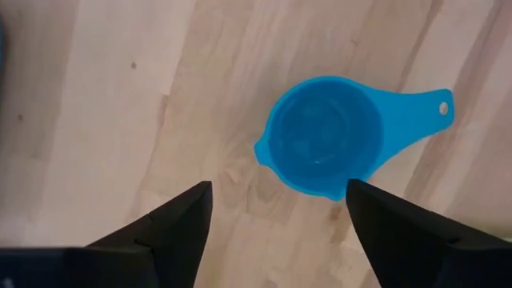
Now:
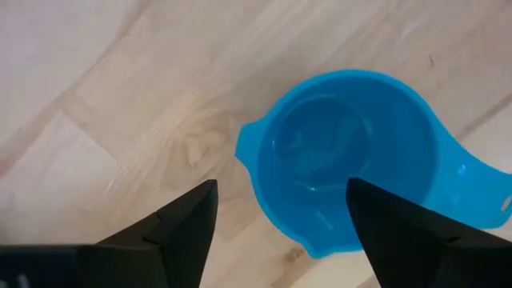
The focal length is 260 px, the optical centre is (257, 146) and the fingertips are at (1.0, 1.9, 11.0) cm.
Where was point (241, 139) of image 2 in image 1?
[257, 152]
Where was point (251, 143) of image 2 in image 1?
[264, 151]
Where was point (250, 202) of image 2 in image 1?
[286, 189]
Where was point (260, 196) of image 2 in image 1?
[287, 181]
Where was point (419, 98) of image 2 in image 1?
[352, 82]
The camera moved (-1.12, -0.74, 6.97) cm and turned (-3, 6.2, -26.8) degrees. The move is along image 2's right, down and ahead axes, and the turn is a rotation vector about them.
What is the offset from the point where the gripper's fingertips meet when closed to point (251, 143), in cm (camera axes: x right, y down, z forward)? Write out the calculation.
Match in image 1: (264, 151)
Lens distortion: small
With the camera's turn undone = (264, 151) rotated by (3, -6.2, 26.8) degrees = (237, 134)
Parallax in x = 237 − 251 = -14 px
Pixels from centre = 237 − 257 = -20 px
Depth = (focal length × move right − pixels from centre × move ahead) / parallax = (260 × (-1.12) − (-20) × 6.97) / (-14) = (-291.2 − (-139.4)) / (-14) = -151.8 / (-14) = 10.8 cm
Right of the camera = (x − centre x) × depth / focal length = (251 − 257) × 10.8 / 260 = -0.2 cm
Down from the camera = (y − centre y) × depth / focal length = (143 − 146) × 10.8 / 260 = -0.1 cm
From the fingertips = (right, down, depth) − fingertips = (-0.2, -0.1, 10.8) − (1.0, 1.9, 11.0) = (-1.2, -2.0, -0.2) cm
Between the fingers? no
